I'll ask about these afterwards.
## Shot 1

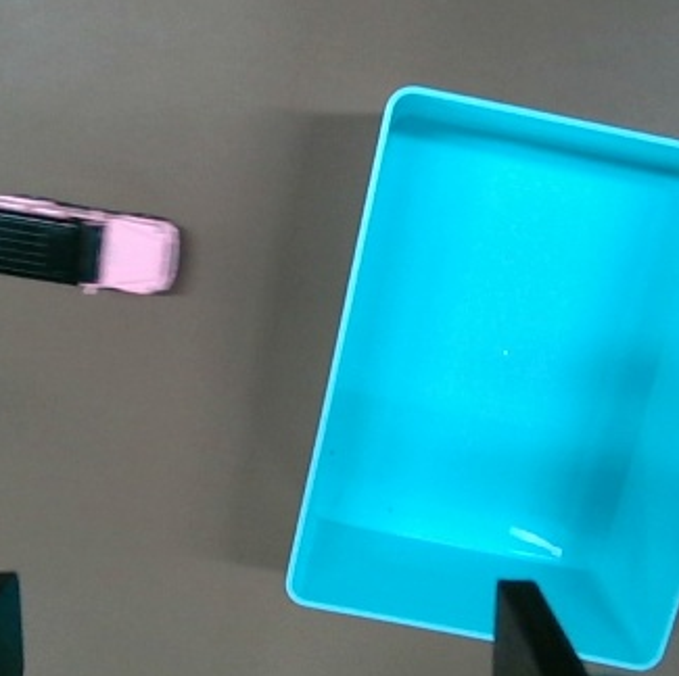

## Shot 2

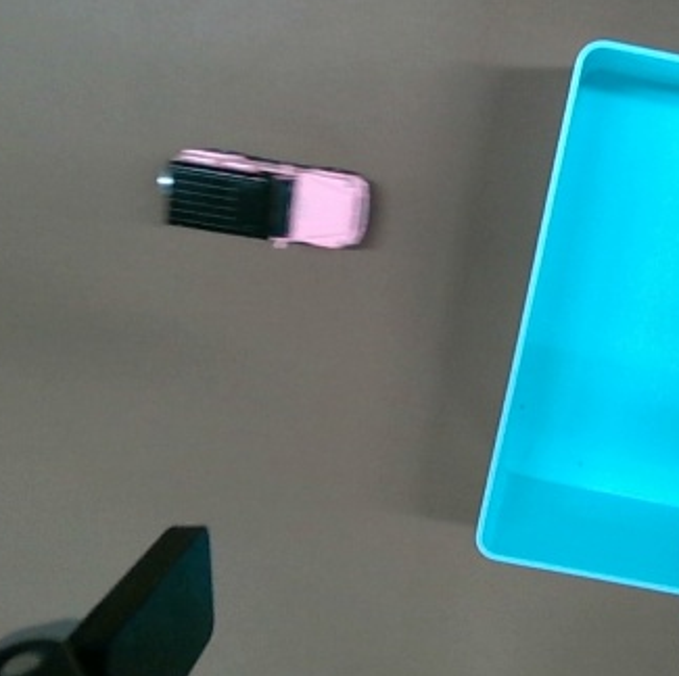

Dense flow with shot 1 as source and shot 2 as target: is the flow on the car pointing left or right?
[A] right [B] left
A

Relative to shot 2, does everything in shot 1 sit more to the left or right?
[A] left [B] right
A

